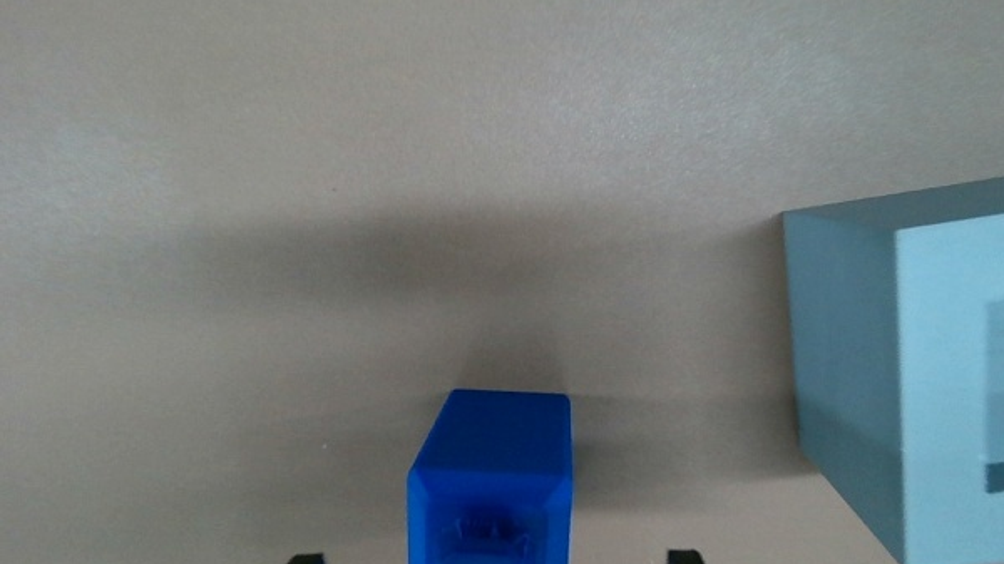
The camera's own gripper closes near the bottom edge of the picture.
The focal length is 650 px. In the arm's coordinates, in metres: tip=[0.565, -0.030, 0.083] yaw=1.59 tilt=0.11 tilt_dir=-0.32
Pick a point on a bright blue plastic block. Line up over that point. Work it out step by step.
Bright blue plastic block: pixel (492, 469)
Going straight down, the gripper lands at: (510, 510)
Offset right in the image ≈ -0.005 m
Offset up in the image ≈ 0.011 m
Image right, in the arm's axes = (cos(yaw), sin(yaw)) = (cos(1.59), sin(1.59)) = (-0.019, 1.000)
Image up, in the arm's axes = (-sin(yaw), cos(yaw)) = (-1.000, -0.019)
Move = offset right × image right + offset up × image up = -0.005 × (-0.019, 1.000) + 0.011 × (-1.000, -0.019) = (-0.011, -0.005) m
Target = tip + move = (0.565, -0.030) + (-0.011, -0.005) = (0.554, -0.035) m
Length of the move = √((-0.011)² + (-0.005)²) = 0.012 m
Lined up to begin with (within 0.02 m)? 0.012 < 0.02, so yes
